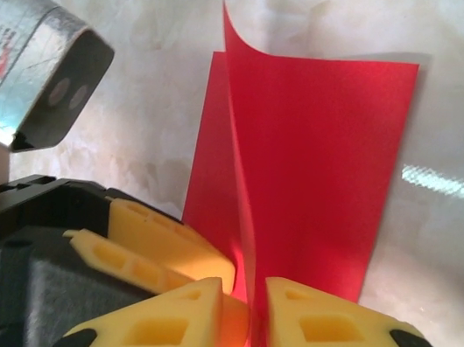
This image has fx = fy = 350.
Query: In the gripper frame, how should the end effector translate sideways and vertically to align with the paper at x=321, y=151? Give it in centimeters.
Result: 2.7 right, then 2.4 up
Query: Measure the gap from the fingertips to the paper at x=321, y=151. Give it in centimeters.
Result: 5.4
